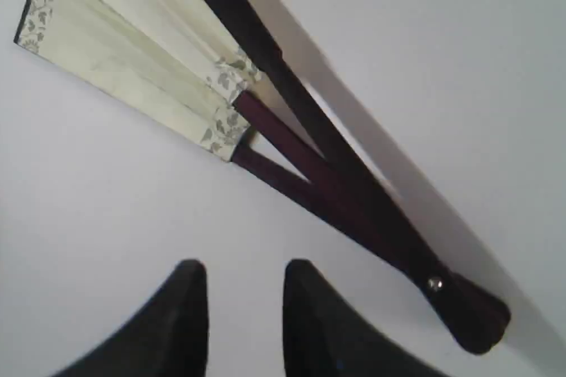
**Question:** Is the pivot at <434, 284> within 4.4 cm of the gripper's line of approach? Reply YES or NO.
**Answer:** NO.

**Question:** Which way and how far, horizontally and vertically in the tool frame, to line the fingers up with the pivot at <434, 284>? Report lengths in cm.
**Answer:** 6 cm to the right, 2 cm down.

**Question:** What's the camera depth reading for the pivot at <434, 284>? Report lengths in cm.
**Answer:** Around 17 cm.

